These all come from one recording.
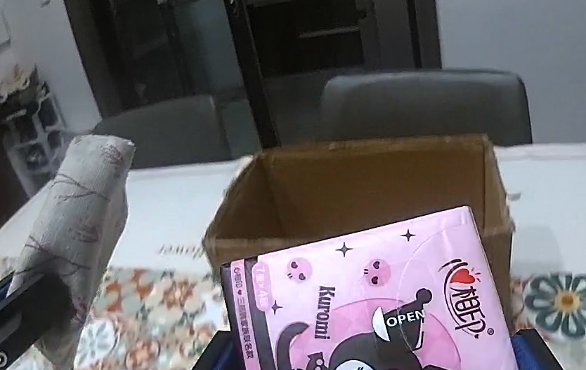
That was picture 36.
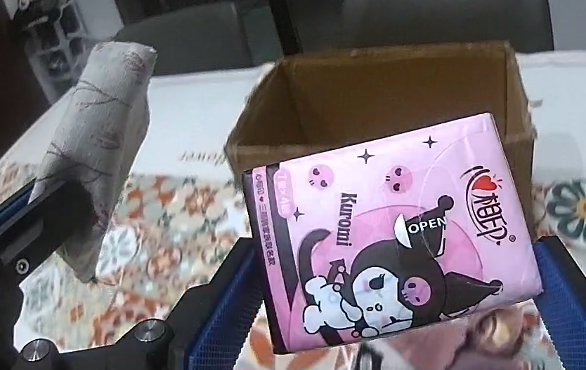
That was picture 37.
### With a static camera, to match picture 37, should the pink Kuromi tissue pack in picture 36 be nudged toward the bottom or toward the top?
Toward the top

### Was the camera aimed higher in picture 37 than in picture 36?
No

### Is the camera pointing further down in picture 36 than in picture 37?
No

